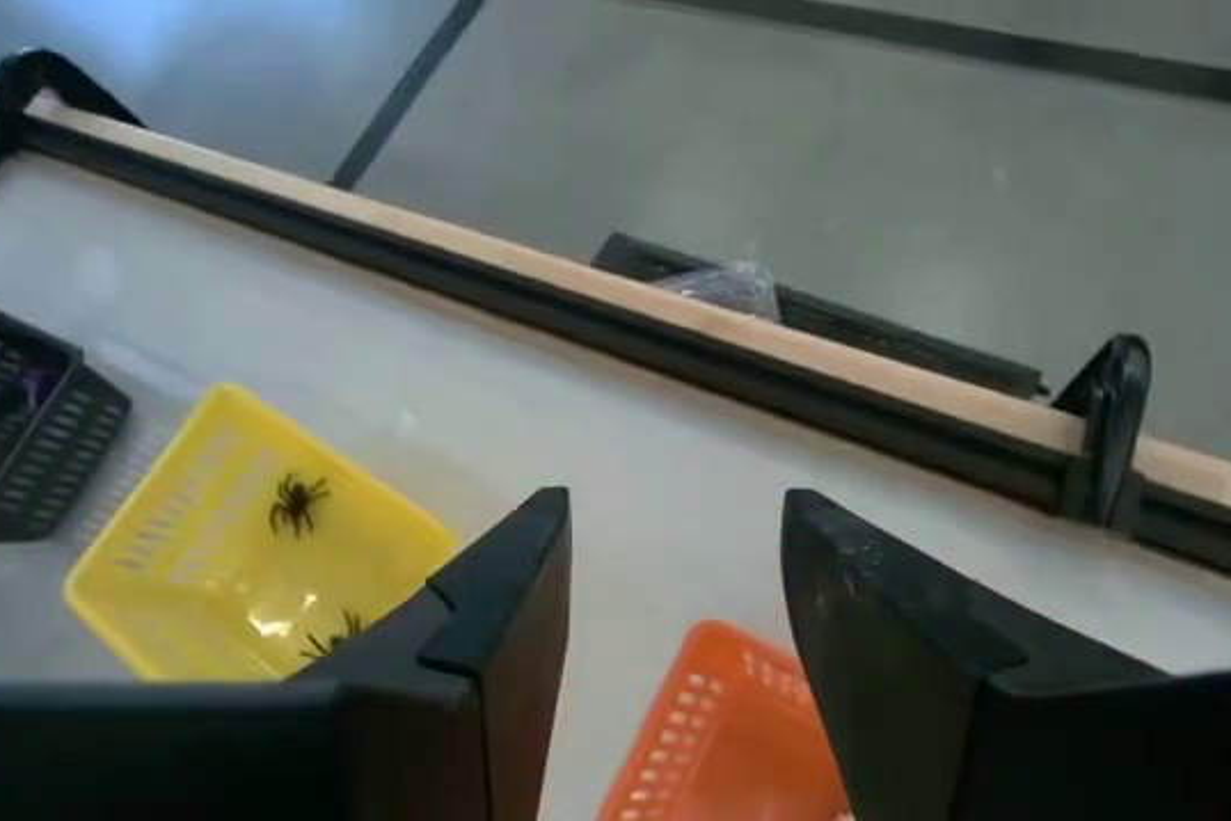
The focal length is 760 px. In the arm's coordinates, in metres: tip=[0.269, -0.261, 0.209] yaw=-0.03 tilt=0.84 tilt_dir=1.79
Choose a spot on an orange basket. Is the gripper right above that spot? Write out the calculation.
Orange basket: at (731, 760)
Spot straight below the gripper: (794, 680)
Error right in the picture ≈ -0.026 m
Error up in the picture ≈ -0.028 m
Picture right, in the arm's axes = (cos(yaw), sin(yaw)) = (cos(-0.03), sin(-0.03)) = (1.000, -0.030)
Picture up, in the arm's axes = (-sin(yaw), cos(yaw)) = (0.030, 1.000)
Move = error right × picture right + error up × picture up = -0.026 × (1.000, -0.030) + (-0.028) × (0.030, 1.000) = (-0.027, -0.027) m
New position = tip + move = (0.269, -0.261) + (-0.027, -0.027) = (0.242, -0.288) m
Distance to move = √((-0.027)² + (-0.027)²) = 0.038 m
Lined up (within 0.02 m)? 0.038 ≥ 0.02, so no
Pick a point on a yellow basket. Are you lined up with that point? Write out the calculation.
Yellow basket: at (202, 588)
Spot straight below the gripper: (794, 680)
Error right in the picture ≈ -0.273 m
Error up in the picture ≈ 0.045 m
Picture right, in the arm's axes = (cos(yaw), sin(yaw)) = (cos(-0.03), sin(-0.03)) = (1.000, -0.030)
Picture up, in the arm's axes = (-sin(yaw), cos(yaw)) = (0.030, 1.000)
Move = error right × picture right + error up × picture up = -0.273 × (1.000, -0.030) + 0.045 × (0.030, 1.000) = (-0.272, 0.053) m
New position = tip + move = (0.269, -0.261) + (-0.272, 0.053) = (-0.003, -0.208) m
Distance to move = √((-0.272)² + 0.053²) = 0.277 m
Lined up (within 0.02 m)? 0.277 ≥ 0.02, so no
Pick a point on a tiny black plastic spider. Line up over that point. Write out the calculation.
Tiny black plastic spider: at (298, 497)
Spot straight below the gripper: (794, 680)
Error right in the picture ≈ -0.230 m
Error up in the picture ≈ 0.088 m
Picture right, in the arm's axes = (cos(yaw), sin(yaw)) = (cos(-0.03), sin(-0.03)) = (1.000, -0.030)
Picture up, in the arm's axes = (-sin(yaw), cos(yaw)) = (0.030, 1.000)
Move = error right × picture right + error up × picture up = -0.230 × (1.000, -0.030) + 0.088 × (0.030, 1.000) = (-0.227, 0.095) m
New position = tip + move = (0.269, -0.261) + (-0.227, 0.095) = (0.042, -0.166) m
Distance to move = √((-0.227)² + 0.095²) = 0.246 m
Already lined up (within 0.02 m)? 0.246 ≥ 0.02, so no
